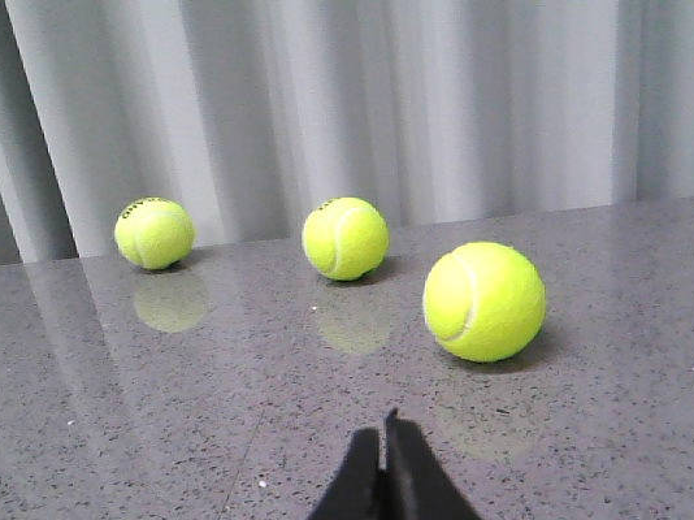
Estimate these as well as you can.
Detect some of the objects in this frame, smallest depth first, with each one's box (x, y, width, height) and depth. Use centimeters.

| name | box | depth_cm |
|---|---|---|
| yellow tennis ball | [422, 242, 124, 121] | 32.6 |
| yellow tennis ball | [302, 198, 88, 83] | 47.6 |
| yellow tennis ball | [114, 198, 81, 72] | 56.7 |

